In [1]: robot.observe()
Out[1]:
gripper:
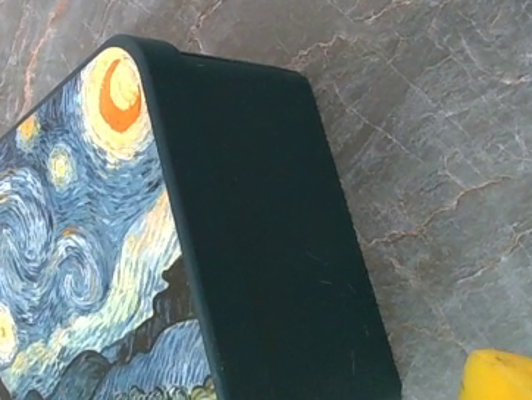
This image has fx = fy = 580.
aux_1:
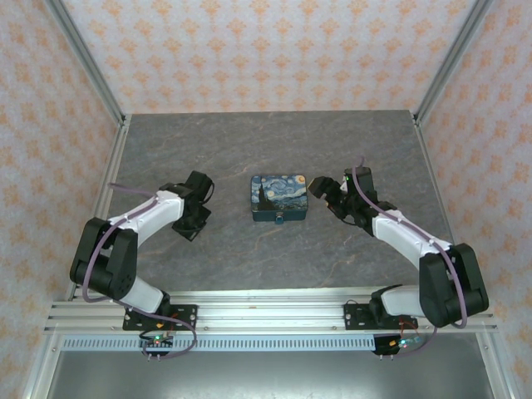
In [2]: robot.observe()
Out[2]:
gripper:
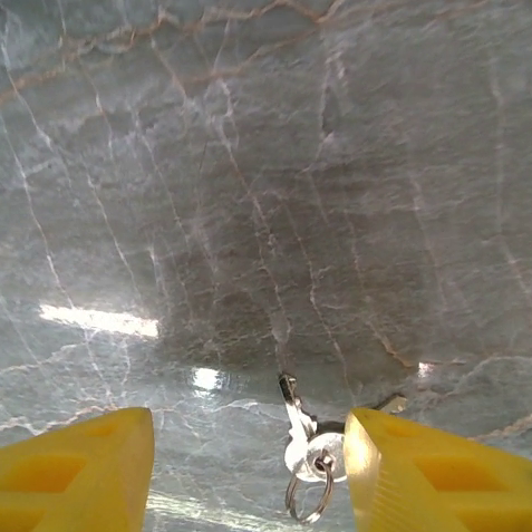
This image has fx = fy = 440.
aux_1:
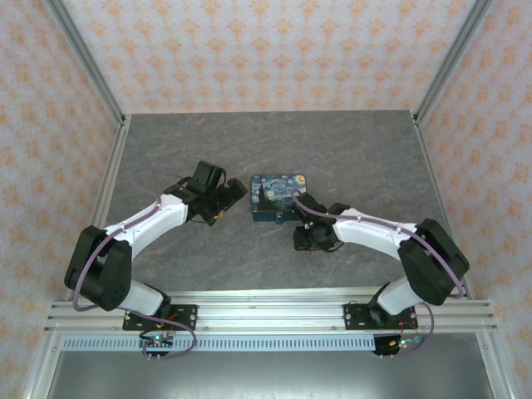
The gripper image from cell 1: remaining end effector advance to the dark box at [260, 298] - 5.0 centimeters.
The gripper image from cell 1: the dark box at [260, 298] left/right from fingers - Right: 1.0 centimeters.
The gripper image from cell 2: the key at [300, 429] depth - 11.2 centimeters.
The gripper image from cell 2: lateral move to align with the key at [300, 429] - Right: 1.3 centimeters.
